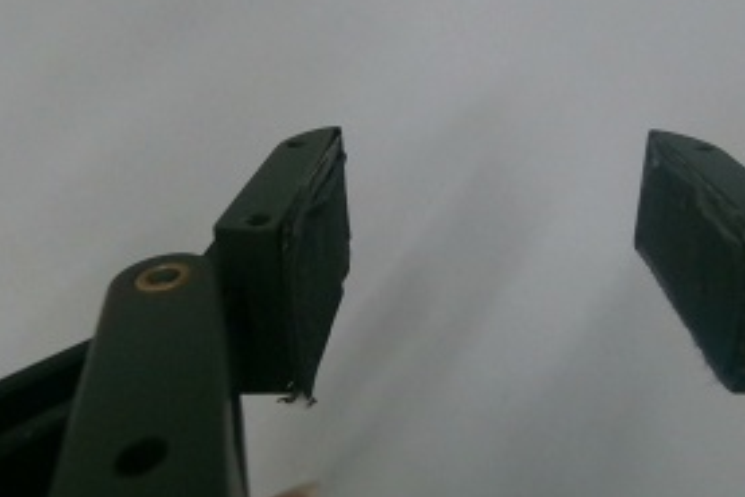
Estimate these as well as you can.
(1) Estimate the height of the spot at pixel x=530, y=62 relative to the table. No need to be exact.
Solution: about 0 cm
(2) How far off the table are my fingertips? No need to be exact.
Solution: about 5 cm
